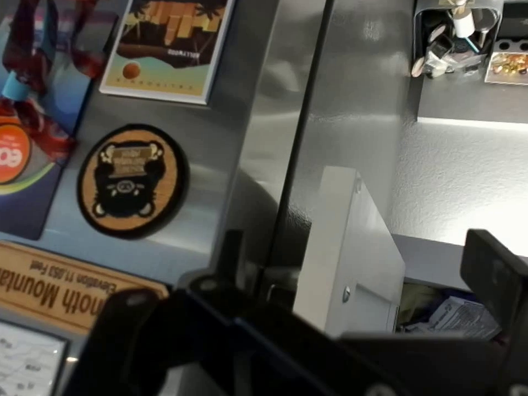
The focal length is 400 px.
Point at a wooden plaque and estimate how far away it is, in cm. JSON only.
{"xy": [47, 280], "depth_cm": 20.0}
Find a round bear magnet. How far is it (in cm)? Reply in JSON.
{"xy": [133, 181], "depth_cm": 20.4}
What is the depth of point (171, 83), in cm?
21.5
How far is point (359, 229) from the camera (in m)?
0.238
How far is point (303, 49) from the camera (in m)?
0.263
